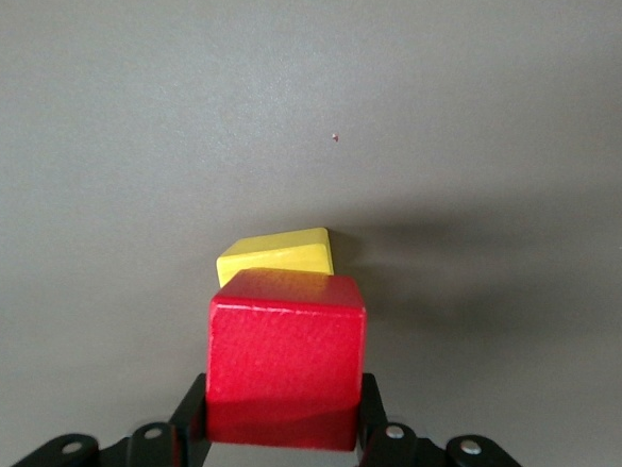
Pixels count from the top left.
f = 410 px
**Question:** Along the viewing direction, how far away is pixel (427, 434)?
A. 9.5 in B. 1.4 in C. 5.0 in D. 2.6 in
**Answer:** A

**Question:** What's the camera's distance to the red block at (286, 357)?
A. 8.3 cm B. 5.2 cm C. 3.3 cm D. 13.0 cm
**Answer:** D

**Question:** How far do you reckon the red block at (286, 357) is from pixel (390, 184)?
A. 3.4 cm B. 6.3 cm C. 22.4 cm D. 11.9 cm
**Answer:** D

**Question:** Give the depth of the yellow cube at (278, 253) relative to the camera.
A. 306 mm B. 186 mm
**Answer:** B

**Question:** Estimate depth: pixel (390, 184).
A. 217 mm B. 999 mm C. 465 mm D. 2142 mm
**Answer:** A

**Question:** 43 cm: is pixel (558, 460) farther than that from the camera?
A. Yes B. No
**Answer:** B

